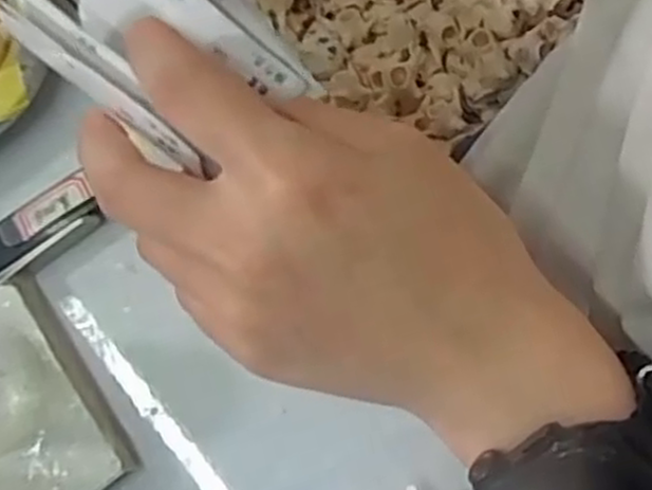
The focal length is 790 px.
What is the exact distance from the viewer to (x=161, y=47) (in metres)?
0.20

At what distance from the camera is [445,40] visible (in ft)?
1.45

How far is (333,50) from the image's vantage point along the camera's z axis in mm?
444

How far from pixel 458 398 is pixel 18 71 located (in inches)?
7.01

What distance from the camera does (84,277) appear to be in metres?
0.27

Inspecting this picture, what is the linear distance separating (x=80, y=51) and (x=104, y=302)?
78 mm

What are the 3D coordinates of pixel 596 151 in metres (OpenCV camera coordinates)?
(0.102, -0.035, 0.284)

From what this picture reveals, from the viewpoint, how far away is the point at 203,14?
9.35 inches

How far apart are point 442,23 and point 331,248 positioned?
29.3cm

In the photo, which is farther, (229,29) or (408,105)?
(408,105)

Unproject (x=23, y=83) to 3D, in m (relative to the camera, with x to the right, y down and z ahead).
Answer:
(-0.095, -0.052, 0.269)

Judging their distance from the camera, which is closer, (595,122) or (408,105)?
(595,122)

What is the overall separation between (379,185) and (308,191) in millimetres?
17

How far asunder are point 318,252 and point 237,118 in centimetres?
3.7

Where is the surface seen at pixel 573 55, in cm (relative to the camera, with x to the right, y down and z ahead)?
(10.2, -7.8, 31.2)

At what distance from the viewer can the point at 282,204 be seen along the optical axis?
184mm

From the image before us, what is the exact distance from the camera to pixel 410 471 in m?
0.23

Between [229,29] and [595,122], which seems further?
[595,122]

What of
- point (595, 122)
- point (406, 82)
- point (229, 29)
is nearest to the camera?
point (229, 29)

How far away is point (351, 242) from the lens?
0.18 metres

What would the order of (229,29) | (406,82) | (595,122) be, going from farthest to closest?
(406,82), (595,122), (229,29)

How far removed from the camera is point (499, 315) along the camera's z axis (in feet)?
0.63

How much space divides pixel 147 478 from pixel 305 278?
9.6 cm
